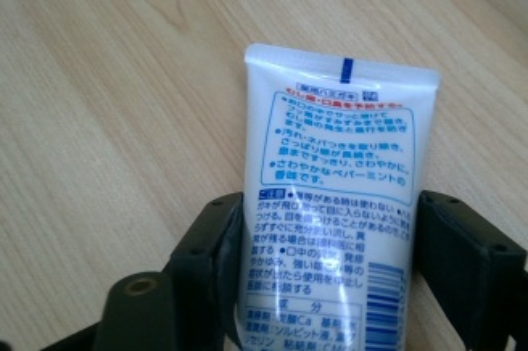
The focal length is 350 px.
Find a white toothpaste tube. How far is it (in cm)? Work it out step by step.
Pixel: (340, 108)
Opposite edges: (246, 214), (415, 223)
Apparent size = √((415 - 246)² + (223 - 214)²) = 169 px
Physical size ≈ 4.1 cm
Depth = focal length · physical size / apparent size = 350 · 4.1 / 169 = 8.5 cm
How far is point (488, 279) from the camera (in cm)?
6.6
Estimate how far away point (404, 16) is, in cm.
12.4
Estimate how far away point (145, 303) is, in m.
0.059
